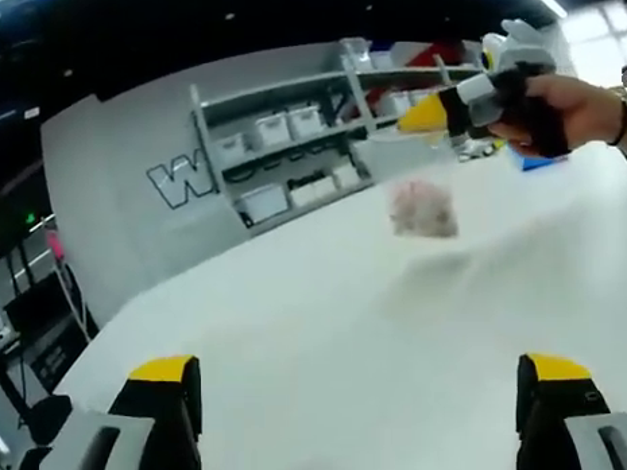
3D dist the spot at pixel x=515, y=80 to the spot at pixel x=473, y=181: 0.48 meters
3D dist the spot at pixel x=421, y=70 to the spot at pixel x=142, y=265: 3.72 meters
3D dist the spot at pixel x=394, y=164 to the spot at pixel x=389, y=150: 0.10 meters
depth to the spot at pixel x=394, y=164: 1.52 meters
